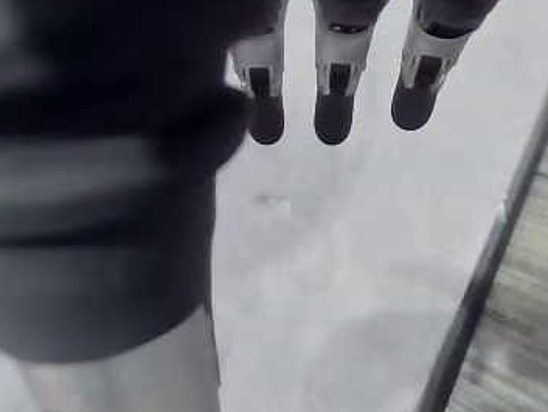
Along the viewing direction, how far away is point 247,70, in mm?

150 millimeters

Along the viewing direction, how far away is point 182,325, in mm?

69 millimeters

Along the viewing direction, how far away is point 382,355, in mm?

493 millimeters

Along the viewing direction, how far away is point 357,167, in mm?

383 millimeters

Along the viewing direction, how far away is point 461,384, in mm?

625 millimeters

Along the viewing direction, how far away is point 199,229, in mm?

68 millimeters

